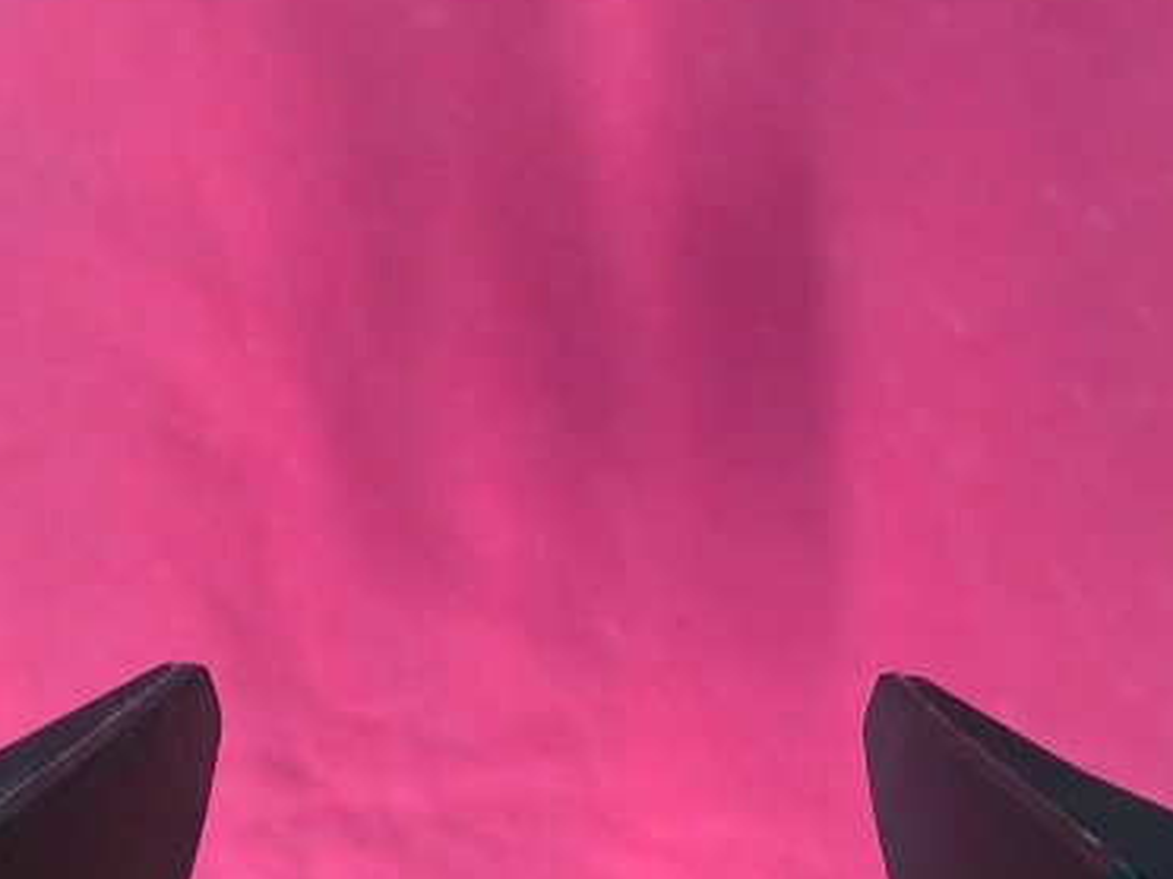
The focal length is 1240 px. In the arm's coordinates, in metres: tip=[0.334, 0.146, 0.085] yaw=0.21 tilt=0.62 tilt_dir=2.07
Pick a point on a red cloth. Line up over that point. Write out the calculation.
Red cloth: at (554, 289)
Spot straight below the gripper: (620, 552)
Offset right in the picture: about -0.011 m
Offset up in the picture: about 0.044 m
Picture right, in the arm's axes = (cos(yaw), sin(yaw)) = (cos(0.21), sin(0.21)) = (0.978, 0.208)
Picture up, in the arm's axes = (-sin(yaw), cos(yaw)) = (-0.208, 0.978)
Move = offset right * picture right + offset up * picture up = -0.011 * (0.978, 0.208) + 0.044 * (-0.208, 0.978) = (-0.020, 0.041) m
New position = tip + move = (0.334, 0.146) + (-0.020, 0.041) = (0.314, 0.187) m
Length of the move = sqrt((-0.020)^2 + 0.041^2) = 0.046 m
Lined up before the move (within 0.02 m)? 0.046 >= 0.02, so no
